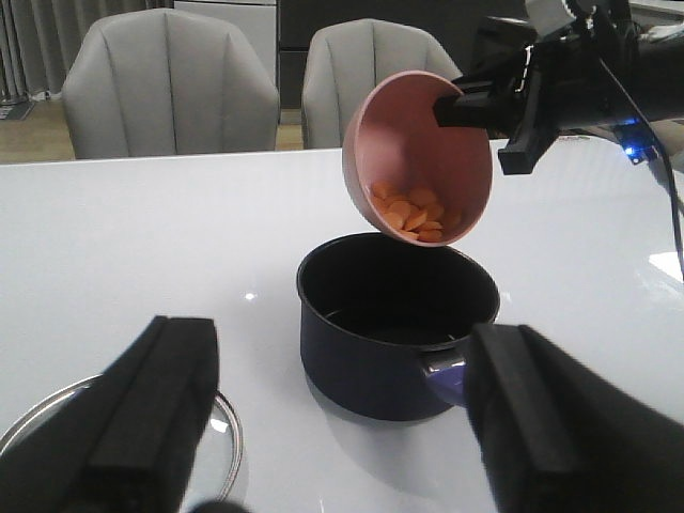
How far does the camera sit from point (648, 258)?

approximately 68 centimeters

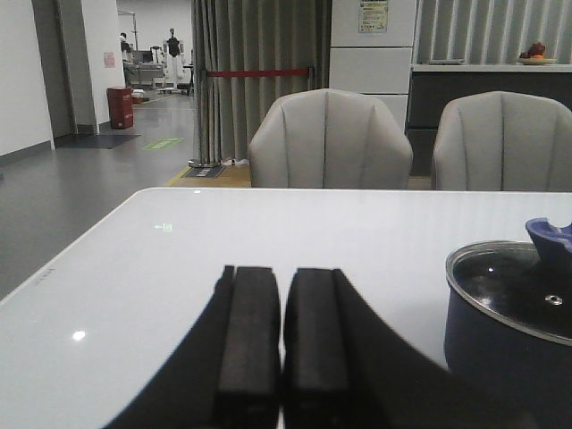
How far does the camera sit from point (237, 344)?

approximately 8 centimeters

